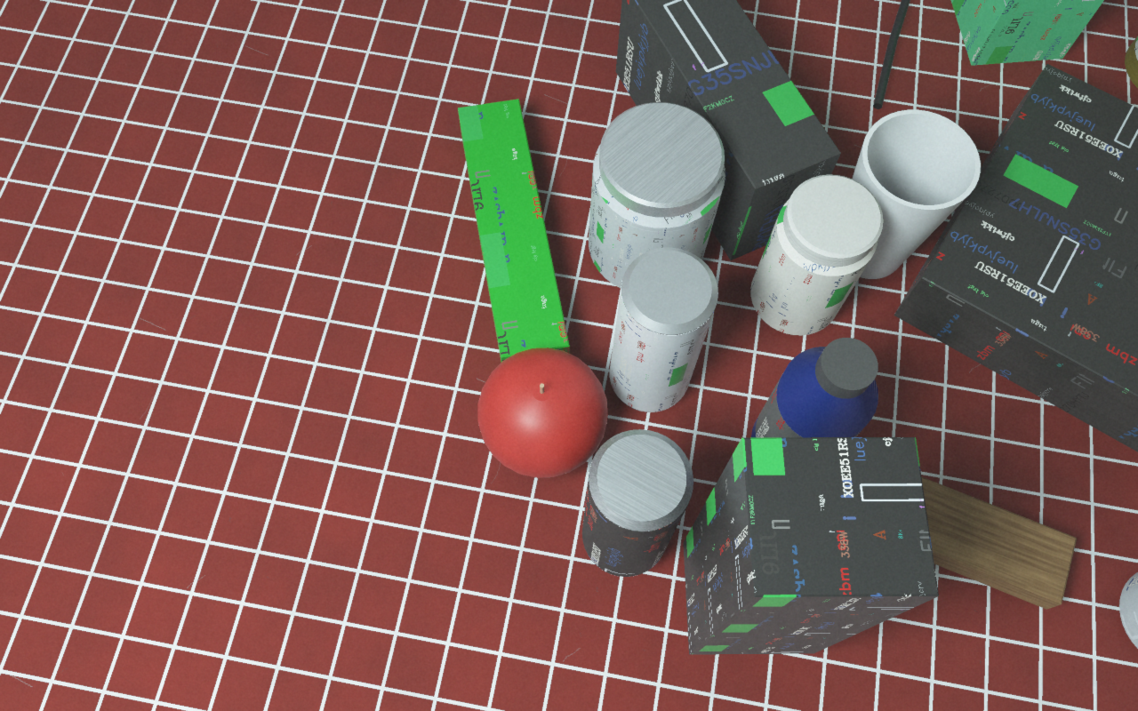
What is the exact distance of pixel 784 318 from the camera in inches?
25.98

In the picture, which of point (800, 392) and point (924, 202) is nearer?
point (800, 392)

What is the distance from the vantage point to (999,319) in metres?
0.63

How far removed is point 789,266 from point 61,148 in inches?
20.71

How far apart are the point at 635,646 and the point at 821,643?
0.11 metres

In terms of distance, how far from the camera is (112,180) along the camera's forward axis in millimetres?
723

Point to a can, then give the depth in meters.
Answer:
[635,500], 0.501 meters

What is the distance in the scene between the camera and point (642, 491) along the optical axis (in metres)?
0.50

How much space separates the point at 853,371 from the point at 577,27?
1.286ft

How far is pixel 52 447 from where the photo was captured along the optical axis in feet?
2.12

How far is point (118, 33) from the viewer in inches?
30.43

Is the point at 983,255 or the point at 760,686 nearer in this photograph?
the point at 760,686

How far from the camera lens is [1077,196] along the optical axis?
0.66m

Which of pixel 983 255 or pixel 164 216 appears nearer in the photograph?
pixel 983 255

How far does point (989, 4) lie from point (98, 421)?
686 mm

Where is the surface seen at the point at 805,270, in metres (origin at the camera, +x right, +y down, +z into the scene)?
(0.140, -0.050, 0.599)

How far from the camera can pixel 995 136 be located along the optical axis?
29.44 inches

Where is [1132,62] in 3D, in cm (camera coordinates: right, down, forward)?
(42.7, -22.2, 76.5)
